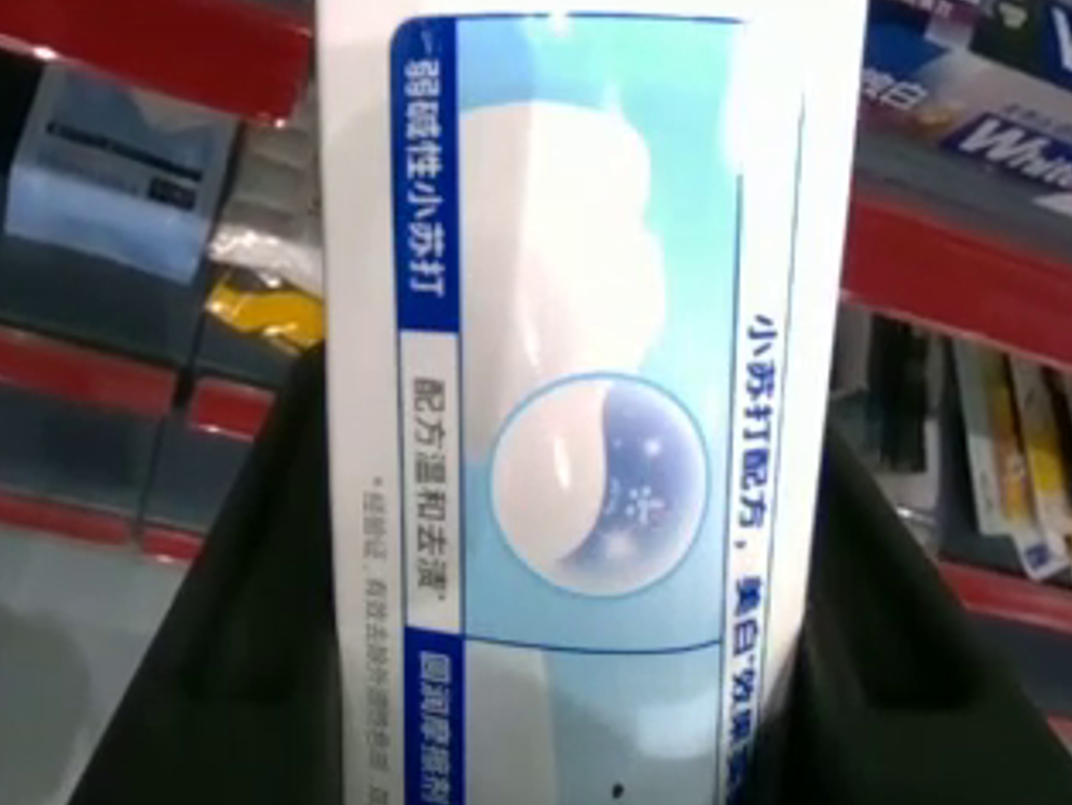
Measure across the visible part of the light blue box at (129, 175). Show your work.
Real size ≈ 11.6 cm
Edges: (21, 146), (219, 200)
Size in pixels = √((219 − 21)² + (200 − 146)²) = 205 px
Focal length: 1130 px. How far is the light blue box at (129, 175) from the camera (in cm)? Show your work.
Distance from the camera = focal length × real size / size in pixels = 1130 × 11.6 / 205 = 63.9 cm
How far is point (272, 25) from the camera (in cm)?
32.3
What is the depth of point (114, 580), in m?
1.13
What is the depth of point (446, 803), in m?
0.08
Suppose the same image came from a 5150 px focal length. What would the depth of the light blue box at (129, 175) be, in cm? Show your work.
Distance from the camera = focal length × real size / size in pixels = 5150 × 11.6 / 205 = 291.4 cm
